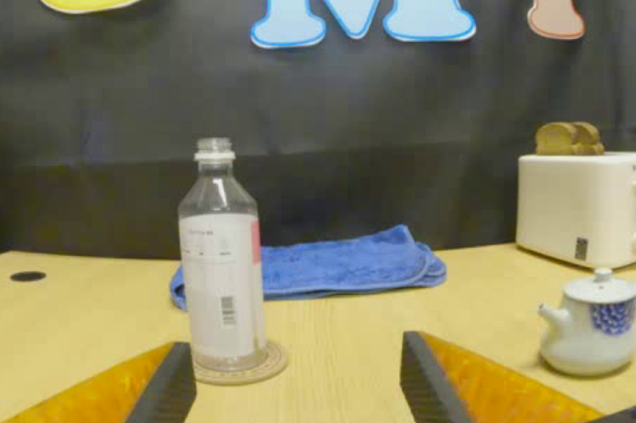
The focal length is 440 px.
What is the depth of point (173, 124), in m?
0.70
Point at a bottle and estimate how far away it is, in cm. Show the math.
Pixel: (216, 214)
Edges: (182, 256), (260, 252)
Size in the image = sqrt((260 - 182)^2 + (256 - 252)^2) = 78 px
True size: about 6.1 cm
Depth = focal length * true size / size in the image = 440 * 6.1 / 78 = 34.4 cm
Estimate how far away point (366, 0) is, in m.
0.69
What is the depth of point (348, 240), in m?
0.70
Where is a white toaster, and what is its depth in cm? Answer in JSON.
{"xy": [587, 196], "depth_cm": 48.7}
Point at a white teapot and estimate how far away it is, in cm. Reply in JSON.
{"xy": [587, 347], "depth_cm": 23.6}
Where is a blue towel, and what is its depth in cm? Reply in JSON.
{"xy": [370, 263], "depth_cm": 57.2}
